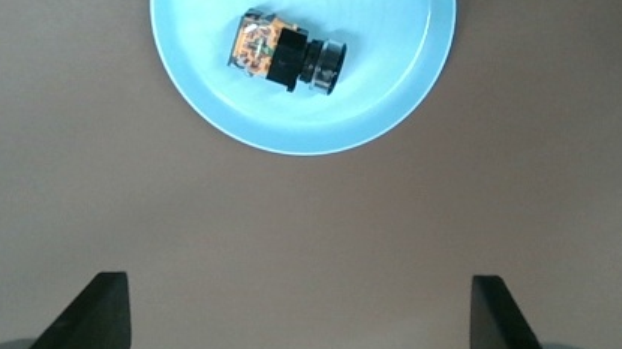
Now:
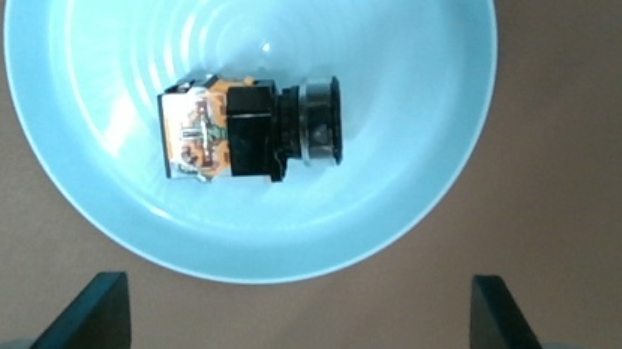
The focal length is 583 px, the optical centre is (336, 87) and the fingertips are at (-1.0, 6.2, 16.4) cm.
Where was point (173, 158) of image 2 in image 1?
[234, 54]
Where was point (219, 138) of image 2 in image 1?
[267, 54]
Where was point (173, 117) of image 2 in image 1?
[244, 32]
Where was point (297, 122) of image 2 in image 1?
[315, 62]
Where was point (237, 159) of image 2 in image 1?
[273, 70]
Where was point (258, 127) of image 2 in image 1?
[292, 57]
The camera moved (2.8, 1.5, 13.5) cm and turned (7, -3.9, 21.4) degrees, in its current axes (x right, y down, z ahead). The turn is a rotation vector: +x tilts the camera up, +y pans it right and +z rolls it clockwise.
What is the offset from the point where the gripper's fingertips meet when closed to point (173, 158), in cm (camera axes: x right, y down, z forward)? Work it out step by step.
Match in image 1: (234, 54)
Lens distortion: small
Corrected for the turn = (234, 54) rotated by (-7, 3.9, -21.4) degrees = (281, 156)
Disparity in x = 281 - 173 = 108 px
Pixels from centre = 281 - 336 = -55 px
Depth = (focal length * move right - pixels from centre * move ahead) / disparity = (583 * 2.8 - (-55) * 13.5) / 108 = (1632.4 - (-742.5)) / 108 = 2374.9 / 108 = 22.0 cm
Right of the camera = (x - centre x) * depth / focal length = (173 - 336) * 22.0 / 583 = -6.2 cm
Down from the camera = (y - centre y) * depth / focal length = (158 - 87) * 22.0 / 583 = 2.7 cm
From the fingertips = (right, down, depth) - fingertips = (-6.2, 2.7, 22.0) - (-1.0, 6.2, 16.4) = (-5.2, -3.5, 5.6) cm
Between the fingers? no
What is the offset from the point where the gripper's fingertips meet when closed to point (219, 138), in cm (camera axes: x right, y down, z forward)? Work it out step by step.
Match in image 1: (267, 54)
Lens distortion: small
Corrected for the turn = (267, 54) rotated by (-7, 3.9, -21.4) degrees = (312, 144)
Disparity in x = 312 - 219 = 93 px
Pixels from centre = 312 - 336 = -24 px
Depth = (focal length * move right - pixels from centre * move ahead) / disparity = (583 * 2.8 - (-24) * 13.5) / 93 = (1632.4 - (-324)) / 93 = 1956.4 / 93 = 21.0 cm
Right of the camera = (x - centre x) * depth / focal length = (219 - 336) * 21.0 / 583 = -4.2 cm
Down from the camera = (y - centre y) * depth / focal length = (138 - 87) * 21.0 / 583 = 1.8 cm
From the fingertips = (right, down, depth) - fingertips = (-4.2, 1.8, 21.0) - (-1.0, 6.2, 16.4) = (-3.2, -4.4, 4.6) cm
Between the fingers? no
